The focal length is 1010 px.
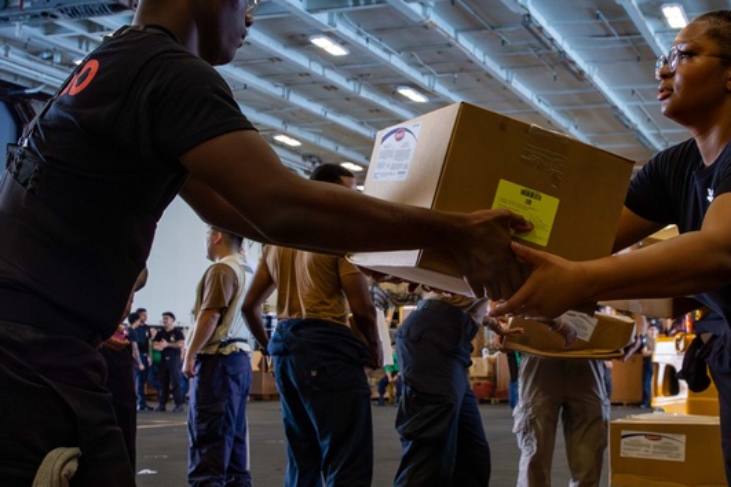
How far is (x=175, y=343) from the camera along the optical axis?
1542 centimetres

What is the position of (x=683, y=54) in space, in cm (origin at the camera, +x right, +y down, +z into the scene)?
(70, -42, 219)

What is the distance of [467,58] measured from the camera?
1517 centimetres

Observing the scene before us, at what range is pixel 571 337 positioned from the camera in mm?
3873

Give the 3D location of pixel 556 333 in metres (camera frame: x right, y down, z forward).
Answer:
(0.77, 0.36, 4.02)

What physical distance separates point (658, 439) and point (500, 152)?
2192 mm

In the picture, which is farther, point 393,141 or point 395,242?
point 393,141

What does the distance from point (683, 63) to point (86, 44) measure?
14.7m

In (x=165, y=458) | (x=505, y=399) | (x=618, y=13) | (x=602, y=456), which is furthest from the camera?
(x=505, y=399)

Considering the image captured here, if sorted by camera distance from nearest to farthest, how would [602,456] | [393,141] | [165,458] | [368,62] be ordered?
[393,141] → [602,456] → [165,458] → [368,62]

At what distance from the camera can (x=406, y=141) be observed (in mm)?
2183

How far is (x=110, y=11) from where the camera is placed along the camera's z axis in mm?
12295

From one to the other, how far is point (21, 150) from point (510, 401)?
53.0 feet

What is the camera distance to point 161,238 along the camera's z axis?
21.1m

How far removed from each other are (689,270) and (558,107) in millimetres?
17190

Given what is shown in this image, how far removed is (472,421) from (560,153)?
1881mm

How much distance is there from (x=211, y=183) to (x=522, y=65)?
14877 millimetres

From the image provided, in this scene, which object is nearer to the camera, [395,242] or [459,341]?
[395,242]

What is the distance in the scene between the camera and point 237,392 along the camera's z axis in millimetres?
5541

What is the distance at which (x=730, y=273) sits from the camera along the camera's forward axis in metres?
1.78

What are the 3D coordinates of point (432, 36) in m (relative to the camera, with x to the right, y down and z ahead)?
(0.98, -2.98, 14.61)

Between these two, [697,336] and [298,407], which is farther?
[298,407]

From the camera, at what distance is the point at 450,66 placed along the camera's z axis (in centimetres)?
1609
